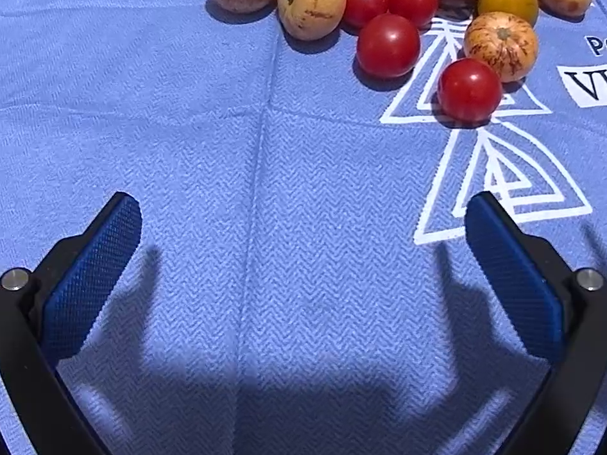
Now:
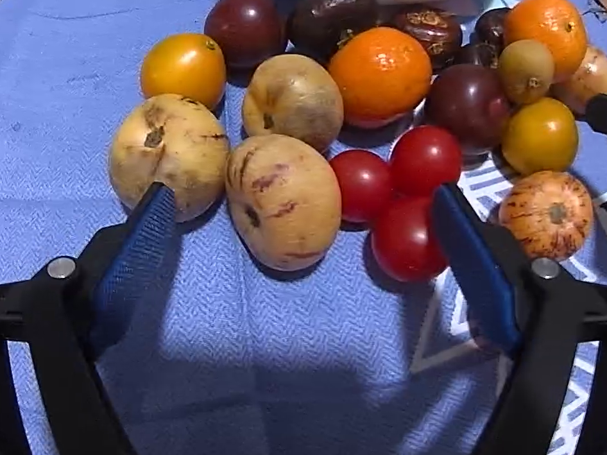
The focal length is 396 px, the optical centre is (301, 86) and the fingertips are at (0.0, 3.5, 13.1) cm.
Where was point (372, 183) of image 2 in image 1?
out of view
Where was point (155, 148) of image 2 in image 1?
out of view
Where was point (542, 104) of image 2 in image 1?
out of view
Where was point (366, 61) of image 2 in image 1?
out of view
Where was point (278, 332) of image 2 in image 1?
[291, 77]
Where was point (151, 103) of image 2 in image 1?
out of view
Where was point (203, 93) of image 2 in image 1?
out of view
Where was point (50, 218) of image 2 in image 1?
[154, 16]
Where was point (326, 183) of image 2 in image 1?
out of view
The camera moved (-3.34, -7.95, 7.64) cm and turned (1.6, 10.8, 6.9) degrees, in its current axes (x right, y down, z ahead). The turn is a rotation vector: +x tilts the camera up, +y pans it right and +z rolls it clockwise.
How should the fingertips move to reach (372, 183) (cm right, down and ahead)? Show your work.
Same point in image 1: out of view, so can't triangulate
Depth ≈ 13.5 cm
Right of the camera = (x - centre x) × depth / focal length = (372 - 301) × 13.5 / 396 = 2.4 cm
Down from the camera = (y - centre y) × depth / focal length = (183 - 86) × 13.5 / 396 = 3.3 cm
From the fingertips = (right, down, depth) - fingertips = (2.4, 3.3, 13.5) - (0.0, 3.5, 13.1) = (2.4, -0.2, 0.4) cm
Is that point where the fingertips would close? maybe
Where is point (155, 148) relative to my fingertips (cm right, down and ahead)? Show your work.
Same point in image 1: out of view, so can't triangulate
Depth ≈ 12.6 cm
Right of the camera ≈ -4.9 cm
Down from the camera ≈ 2.1 cm
From the fingertips = (right, down, depth) - fingertips = (-4.9, 2.1, 12.6) - (0.0, 3.5, 13.1) = (-4.9, -1.4, -0.5) cm
Is that point where the fingertips would close? maybe
